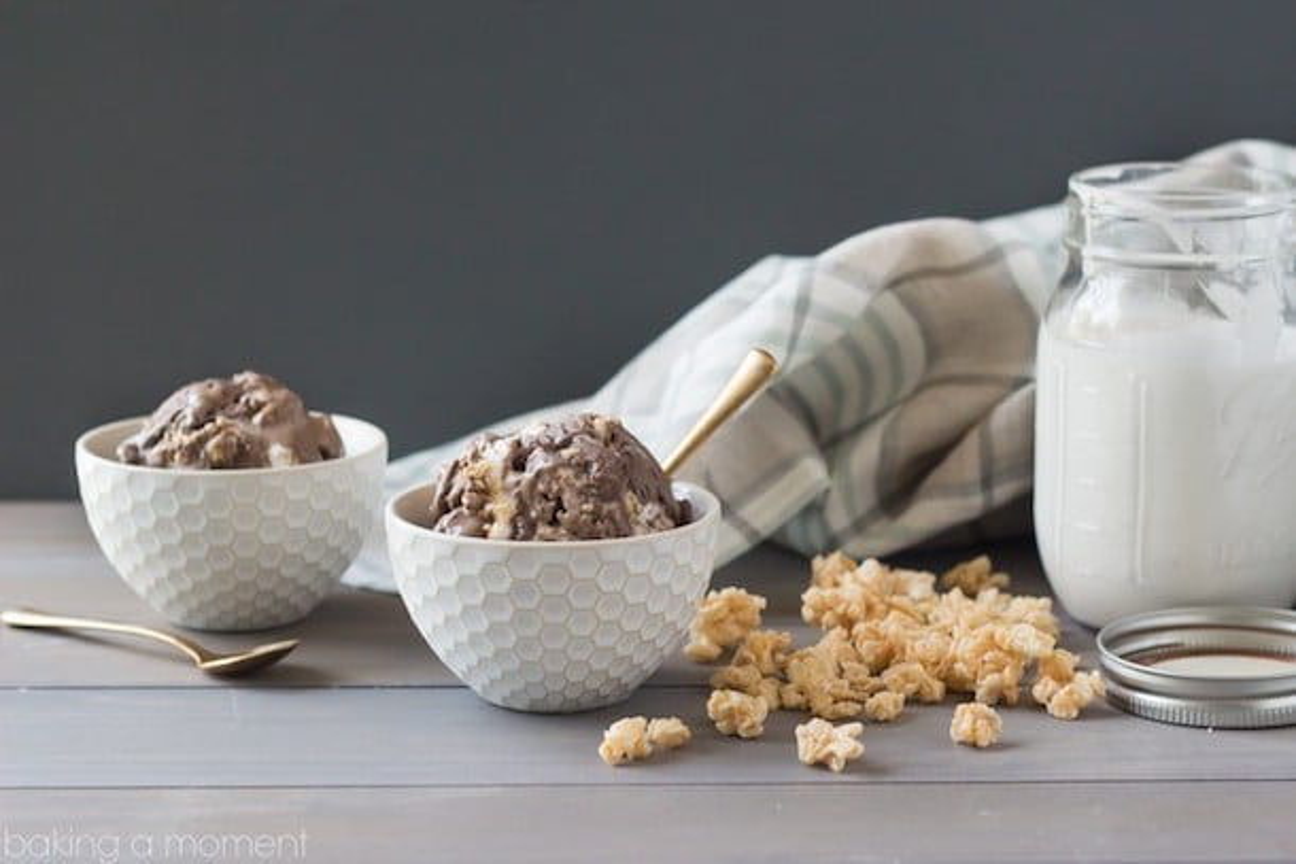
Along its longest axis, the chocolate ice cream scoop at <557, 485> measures 73 millimeters.
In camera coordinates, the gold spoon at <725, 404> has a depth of 1079 millimeters.
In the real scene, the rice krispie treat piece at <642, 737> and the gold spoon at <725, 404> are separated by 158 millimeters, point to point.
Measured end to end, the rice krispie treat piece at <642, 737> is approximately 27 millimeters.
